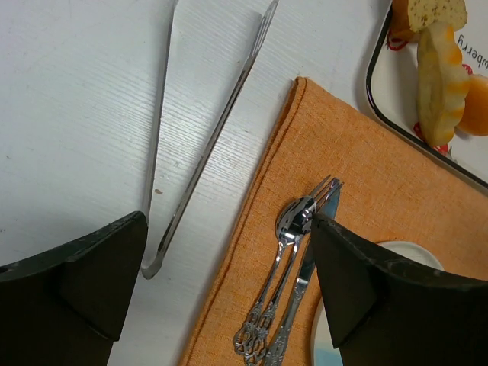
Could you estimate how far the bread slice at (x=443, y=75) is from the camera? (in mm)

Around 303 mm.

Give the true size of the bread slice at (x=443, y=75) along its longest axis. (in mm)

Around 129 mm.

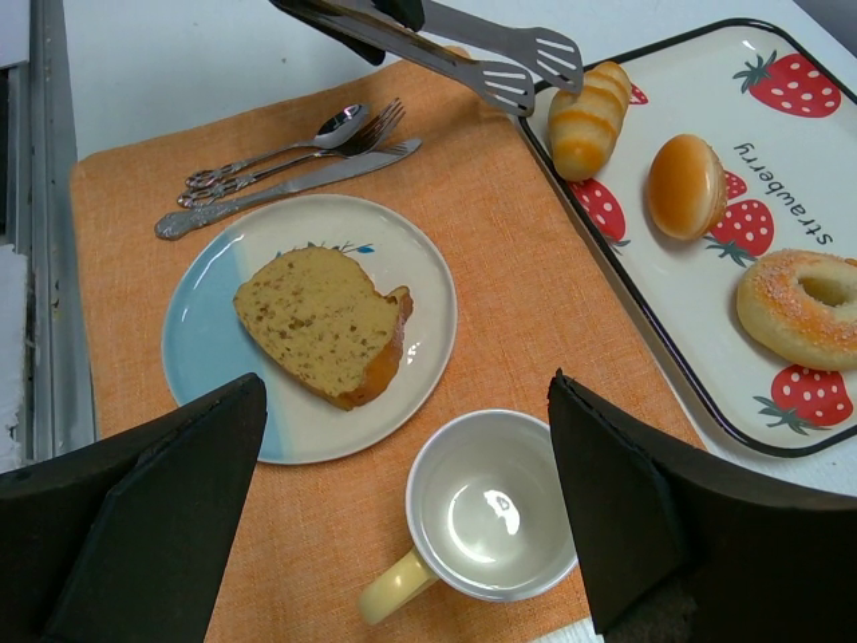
Could you estimate how far the blue-white plate at (x=206, y=347) is from the camera? (in mm)

Around 371 mm.

